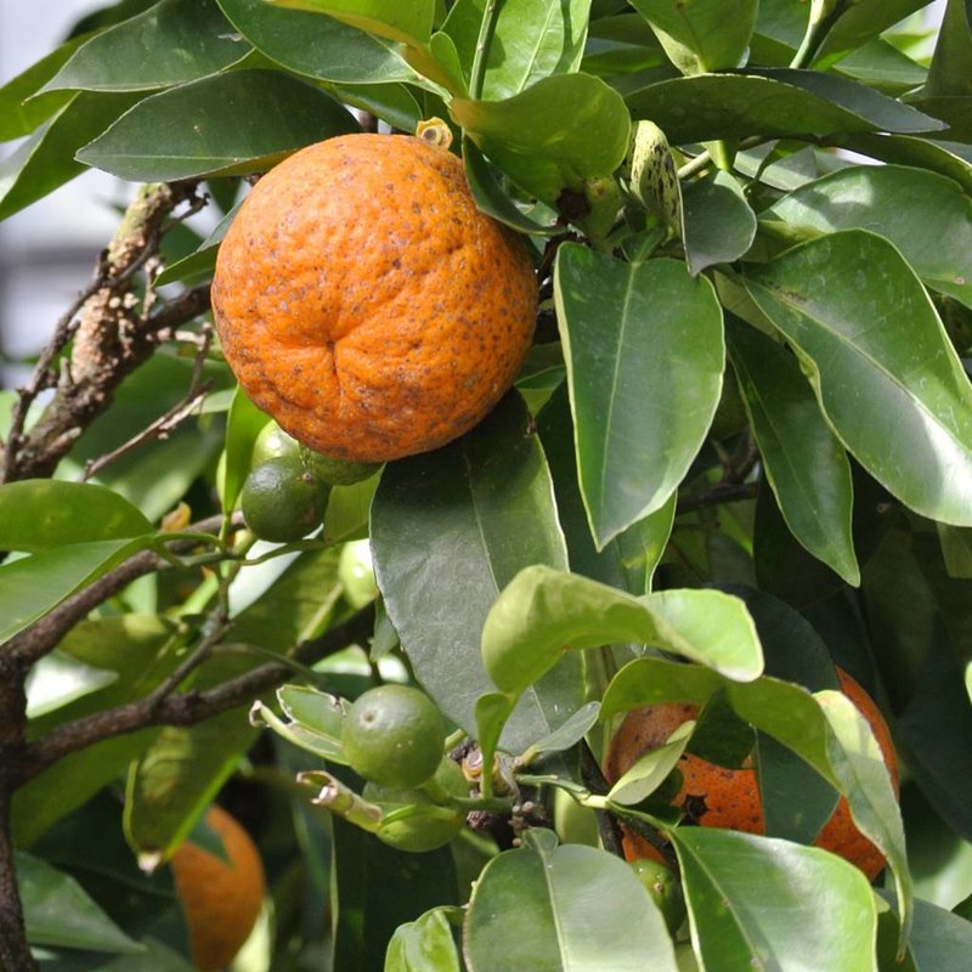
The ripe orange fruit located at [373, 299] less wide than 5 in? yes
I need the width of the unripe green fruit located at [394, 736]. 0.9 in
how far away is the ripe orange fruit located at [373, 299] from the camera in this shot 19.5 in
